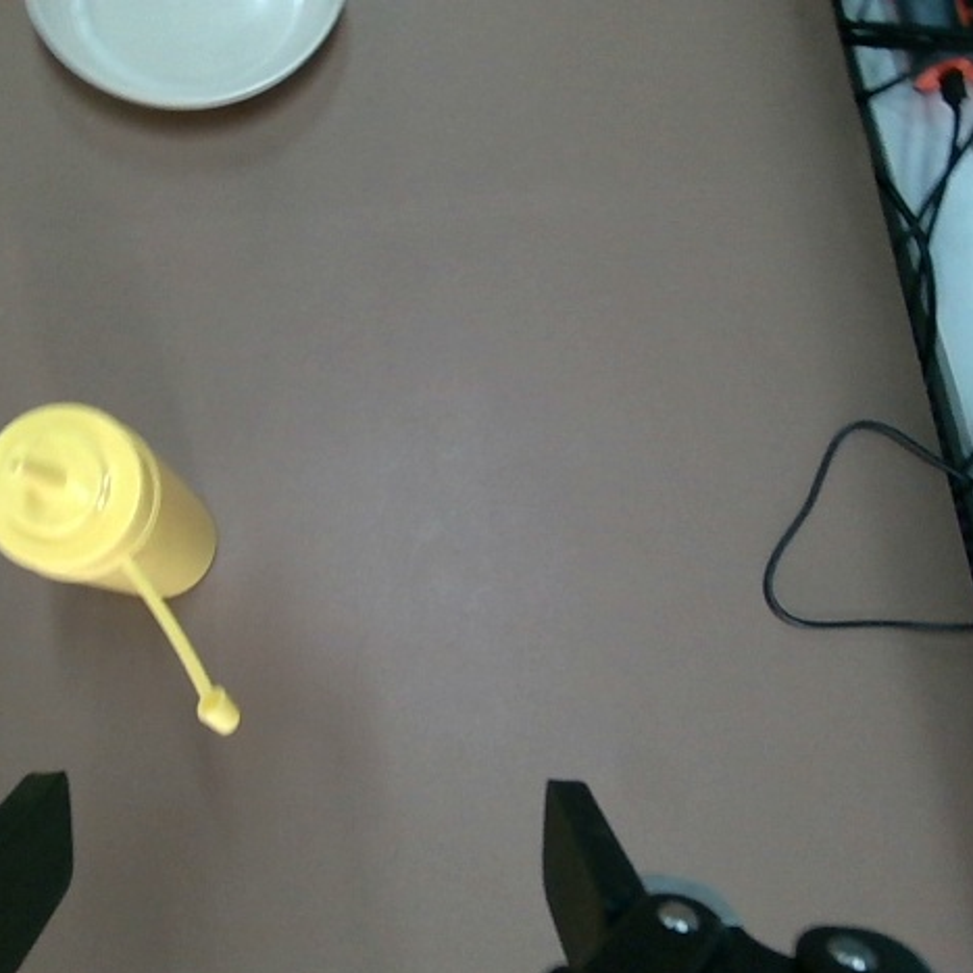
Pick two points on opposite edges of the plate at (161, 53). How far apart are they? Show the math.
Actual size ≈ 15.2 cm
Edge pixels: (55, 55), (309, 55)
Size in the image = 309 − 55 = 254 px
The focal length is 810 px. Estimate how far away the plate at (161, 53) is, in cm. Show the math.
Distance = focal length × actual size ÷ size in the image = 810 × 15.2 ÷ 254 = 48.5 cm
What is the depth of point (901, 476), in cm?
47.0
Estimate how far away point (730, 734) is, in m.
0.442
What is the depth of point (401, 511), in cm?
45.9
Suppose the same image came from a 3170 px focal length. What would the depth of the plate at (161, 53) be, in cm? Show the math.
Distance = focal length × actual size ÷ size in the image = 3170 × 15.2 ÷ 254 = 189.7 cm
